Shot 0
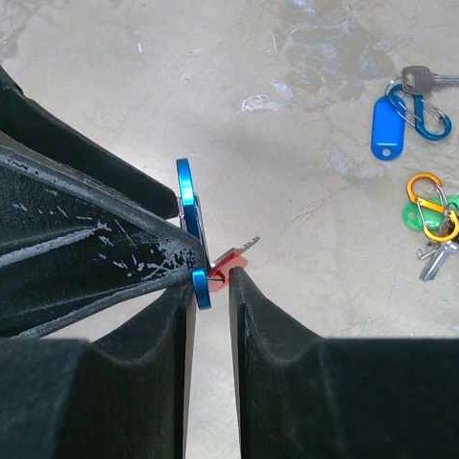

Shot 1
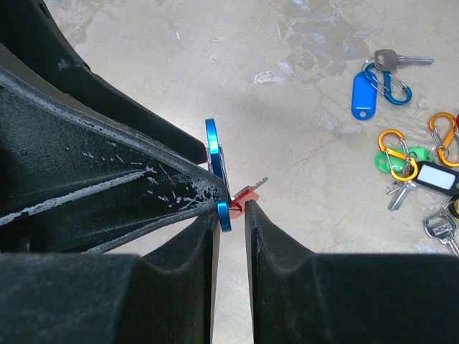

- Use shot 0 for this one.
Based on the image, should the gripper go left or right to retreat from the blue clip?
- left
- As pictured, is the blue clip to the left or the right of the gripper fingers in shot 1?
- right
